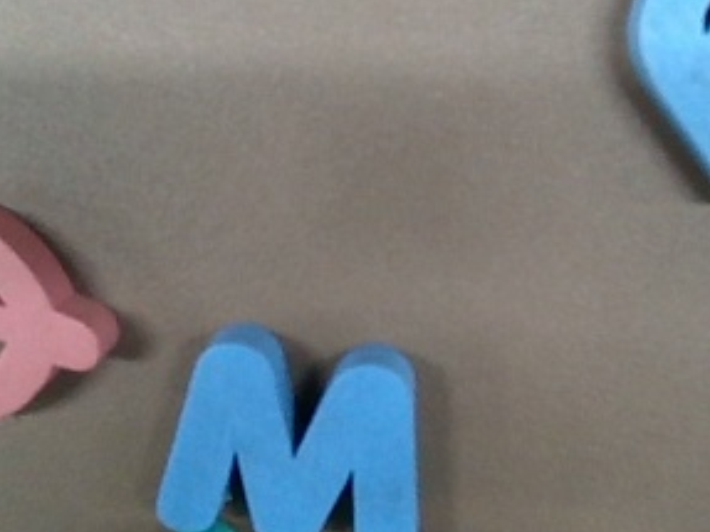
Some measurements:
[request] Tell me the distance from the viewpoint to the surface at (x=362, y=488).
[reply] 137 mm.
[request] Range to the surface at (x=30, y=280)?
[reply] 132 mm.
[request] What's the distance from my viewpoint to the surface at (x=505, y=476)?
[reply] 143 mm.
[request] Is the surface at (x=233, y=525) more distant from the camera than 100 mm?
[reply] Yes.
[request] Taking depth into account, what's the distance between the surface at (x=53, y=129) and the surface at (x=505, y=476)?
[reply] 83 mm.
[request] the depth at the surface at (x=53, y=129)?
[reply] 135 mm.
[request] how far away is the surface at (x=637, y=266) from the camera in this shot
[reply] 132 mm.
